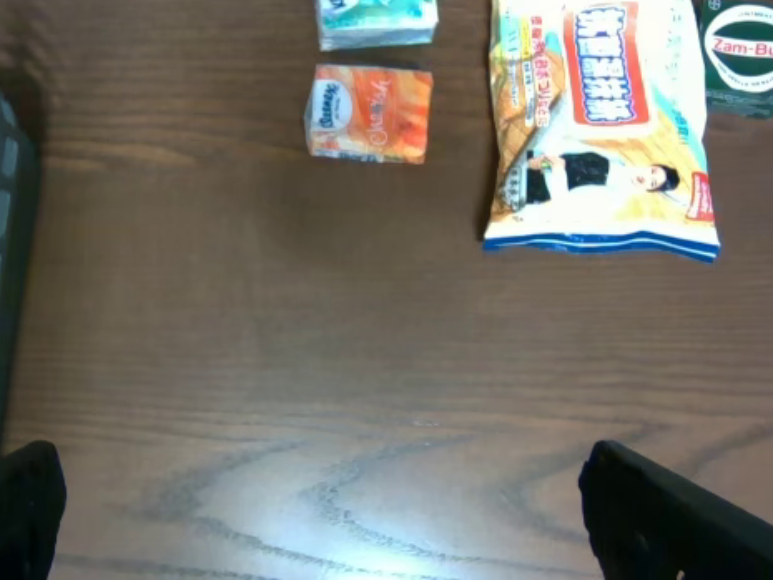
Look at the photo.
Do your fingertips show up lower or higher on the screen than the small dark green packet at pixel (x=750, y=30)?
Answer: lower
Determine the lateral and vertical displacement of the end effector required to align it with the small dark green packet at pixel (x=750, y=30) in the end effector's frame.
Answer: right: 0.26 m and up: 0.07 m
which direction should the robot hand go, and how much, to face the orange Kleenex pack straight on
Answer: right: 0.03 m and up: 0.03 m
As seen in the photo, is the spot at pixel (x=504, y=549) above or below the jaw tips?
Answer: below
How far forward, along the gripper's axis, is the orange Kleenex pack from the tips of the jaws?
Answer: around 0.27 m
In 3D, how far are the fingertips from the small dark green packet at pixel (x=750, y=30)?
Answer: around 0.39 m
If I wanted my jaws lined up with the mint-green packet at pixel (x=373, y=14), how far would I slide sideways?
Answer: right: 0.03 m
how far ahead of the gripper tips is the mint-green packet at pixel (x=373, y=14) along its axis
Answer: around 0.30 m
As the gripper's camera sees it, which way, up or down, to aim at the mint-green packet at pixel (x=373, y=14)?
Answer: up
